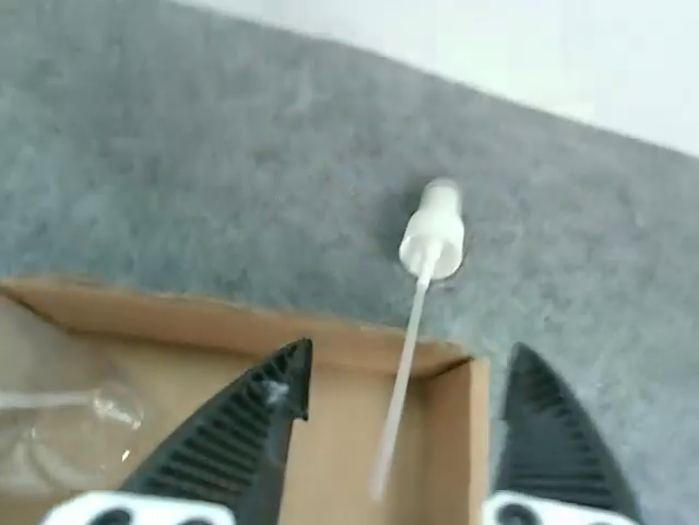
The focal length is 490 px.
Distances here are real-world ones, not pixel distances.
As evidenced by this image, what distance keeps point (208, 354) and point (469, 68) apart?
17.7cm

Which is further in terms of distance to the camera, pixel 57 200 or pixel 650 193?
pixel 650 193

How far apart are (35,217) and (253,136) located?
9.4 centimetres

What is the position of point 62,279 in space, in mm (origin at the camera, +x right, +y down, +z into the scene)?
(-115, 6, 189)

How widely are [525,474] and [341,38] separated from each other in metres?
0.22

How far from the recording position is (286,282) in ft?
0.65

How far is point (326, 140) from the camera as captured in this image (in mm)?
225

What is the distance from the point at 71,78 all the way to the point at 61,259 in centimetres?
9.0

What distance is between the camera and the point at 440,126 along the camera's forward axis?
0.23 metres

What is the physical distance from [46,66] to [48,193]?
0.07 metres

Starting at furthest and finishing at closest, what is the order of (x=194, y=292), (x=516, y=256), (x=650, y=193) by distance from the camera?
(x=650, y=193) → (x=516, y=256) → (x=194, y=292)

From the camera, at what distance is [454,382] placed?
159 mm

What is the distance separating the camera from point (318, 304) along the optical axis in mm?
197

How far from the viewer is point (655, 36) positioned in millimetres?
201

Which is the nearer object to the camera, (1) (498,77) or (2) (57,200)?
(2) (57,200)

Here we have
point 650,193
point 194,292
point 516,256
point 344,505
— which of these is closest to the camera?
point 344,505

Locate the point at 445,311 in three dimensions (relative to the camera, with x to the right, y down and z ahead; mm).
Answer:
(34, 20, 201)

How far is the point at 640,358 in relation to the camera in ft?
0.66

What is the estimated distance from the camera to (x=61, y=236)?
19.6 cm

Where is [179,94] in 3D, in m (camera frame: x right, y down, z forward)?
(-0.084, -0.077, 0.227)

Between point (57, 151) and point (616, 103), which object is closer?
point (57, 151)

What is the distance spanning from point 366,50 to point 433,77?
0.117 ft

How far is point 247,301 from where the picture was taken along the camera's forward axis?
19.4cm
